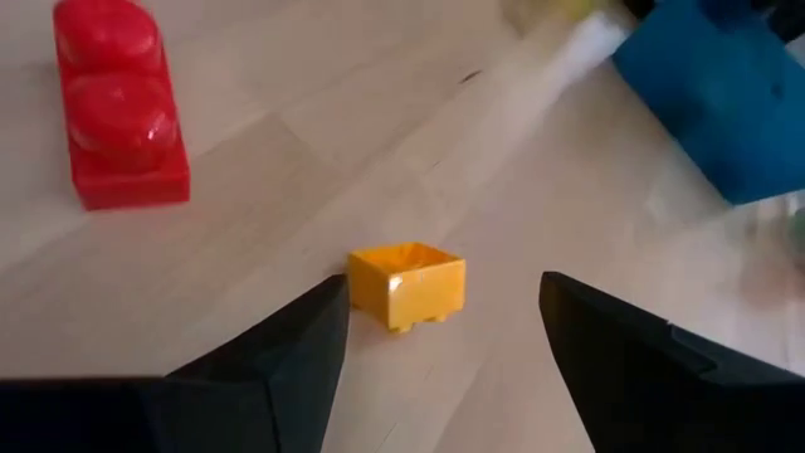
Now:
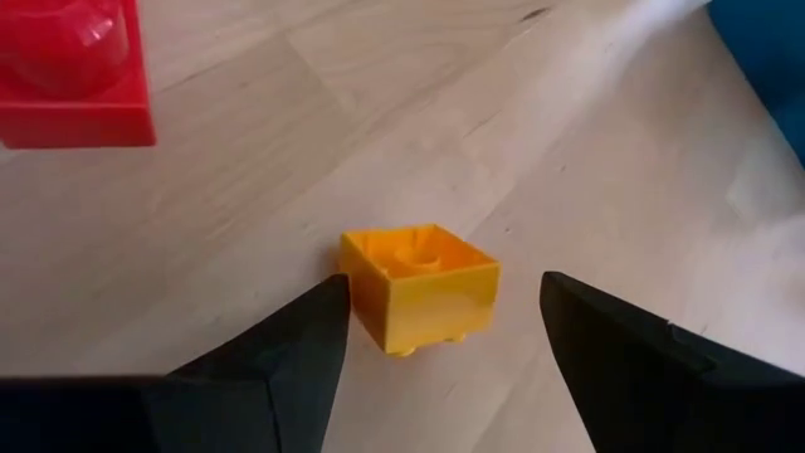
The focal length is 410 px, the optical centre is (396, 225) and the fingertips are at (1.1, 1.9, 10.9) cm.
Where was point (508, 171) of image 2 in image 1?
[462, 198]
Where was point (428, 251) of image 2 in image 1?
[412, 257]
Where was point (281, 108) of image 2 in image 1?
[279, 168]
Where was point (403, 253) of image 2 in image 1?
[395, 260]
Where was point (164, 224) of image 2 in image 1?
[202, 257]
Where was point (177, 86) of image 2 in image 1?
[199, 159]
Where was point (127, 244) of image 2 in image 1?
[176, 274]
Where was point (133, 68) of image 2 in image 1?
[178, 150]
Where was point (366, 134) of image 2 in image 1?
[347, 181]
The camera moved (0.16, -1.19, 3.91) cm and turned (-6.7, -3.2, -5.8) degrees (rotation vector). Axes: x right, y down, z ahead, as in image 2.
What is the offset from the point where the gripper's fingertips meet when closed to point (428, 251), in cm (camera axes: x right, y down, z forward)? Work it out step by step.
Match in image 1: (412, 257)
Lens distortion: small
With the camera's turn undone = (412, 257) rotated by (6.7, 3.2, 5.8) degrees = (434, 212)
Disparity in y = 212 − 251 = -39 px
Pixels from centre = 212 − 225 = -13 px
Depth = (focal length × move down − pixels from centre × move ahead) / disparity = (410 × (-1.19) − (-13) × 3.91) / (-39) = (-487.9 − (-50.83)) / (-39) = -437.07 / (-39) = 11.2 cm
Right of the camera = (x − centre x) × depth / focal length = (428 − 396) × 11.2 / 410 = 0.9 cm
Down from the camera = (y − centre y) × depth / focal length = (251 − 225) × 11.2 / 410 = 0.7 cm
Offset = (right, down, depth) − fingertips = (0.9, 0.7, 11.2) − (1.1, 1.9, 10.9) = (-0.2, -1.2, 0.3) cm
Between the fingers? maybe
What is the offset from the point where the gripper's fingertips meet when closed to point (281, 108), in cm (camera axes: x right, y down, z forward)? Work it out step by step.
Match in image 1: (279, 168)
Lens distortion: small
With the camera's turn undone = (279, 168) rotated by (6.7, 3.2, 5.8) degrees = (310, 109)
Disparity in x = 310 − 281 = 29 px
Pixels from centre = 310 − 396 = -86 px
Depth = (focal length × move right − pixels from centre × move ahead) / disparity = (410 × 0.16 − (-86) × 3.91) / 29 = (65.6 − (-336.26)) / 29 = 401.86 / 29 = 13.9 cm
Right of the camera = (x − centre x) × depth / focal length = (281 − 396) × 13.9 / 410 = -3.9 cm
Down from the camera = (y − centre y) × depth / focal length = (108 − 225) × 13.9 / 410 = -4.0 cm
Offset = (right, down, depth) − fingertips = (-3.9, -4.0, 13.9) − (1.1, 1.9, 10.9) = (-5.0, -5.9, 3.0) cm
Between the fingers? no
